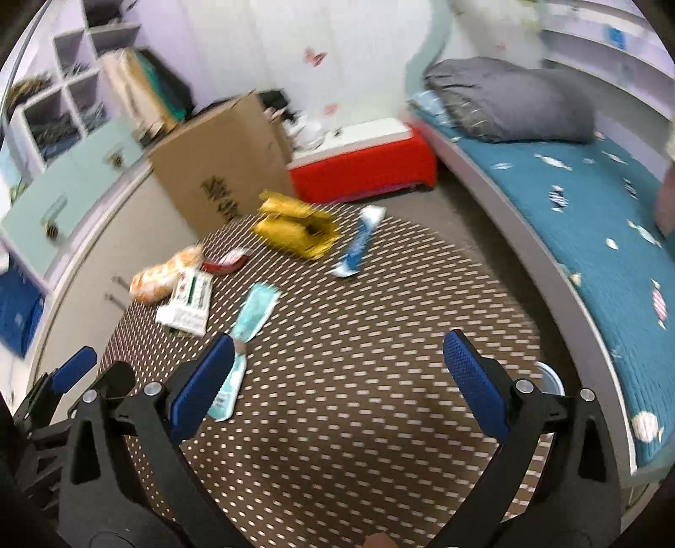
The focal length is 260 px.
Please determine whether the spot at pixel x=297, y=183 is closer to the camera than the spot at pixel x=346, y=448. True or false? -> false
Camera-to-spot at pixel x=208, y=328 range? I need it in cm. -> 26.5 cm
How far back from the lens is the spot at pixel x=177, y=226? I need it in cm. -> 97.1 cm
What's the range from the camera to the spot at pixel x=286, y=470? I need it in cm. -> 14.9 cm
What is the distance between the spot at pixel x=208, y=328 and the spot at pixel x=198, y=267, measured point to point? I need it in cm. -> 10.7 cm
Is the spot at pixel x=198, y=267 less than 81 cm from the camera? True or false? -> true
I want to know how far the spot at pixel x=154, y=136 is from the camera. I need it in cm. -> 87.1 cm
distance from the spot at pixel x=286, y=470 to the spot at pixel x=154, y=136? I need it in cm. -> 130.9 cm
